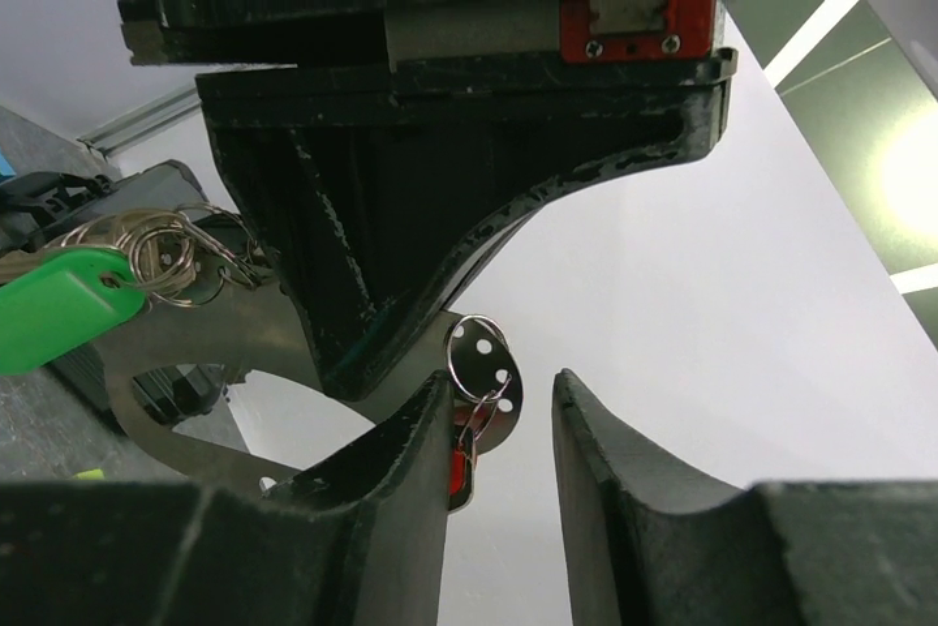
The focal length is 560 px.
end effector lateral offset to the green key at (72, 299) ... 0.108 m left
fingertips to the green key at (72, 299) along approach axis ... 0.010 m
